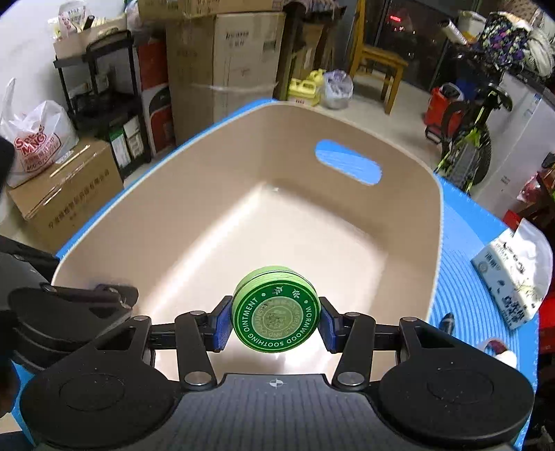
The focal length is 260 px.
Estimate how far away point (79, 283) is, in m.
0.134
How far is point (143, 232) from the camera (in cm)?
18.5
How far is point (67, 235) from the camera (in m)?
0.693
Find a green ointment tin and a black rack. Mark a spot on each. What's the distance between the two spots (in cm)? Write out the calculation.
Green ointment tin: pixel (276, 306), depth ≈ 11.7 cm
Black rack: pixel (107, 110), depth ≈ 71.5 cm
Difference in the image plane ≈ 82.2 cm
Depth difference = 71.5 − 11.7 = 59.8 cm
Distance = √(difference in the image plane² + depth difference²) = √(82.2² + 59.8²) = 101.7 cm
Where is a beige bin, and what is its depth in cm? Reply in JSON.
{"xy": [245, 198], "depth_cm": 31.3}
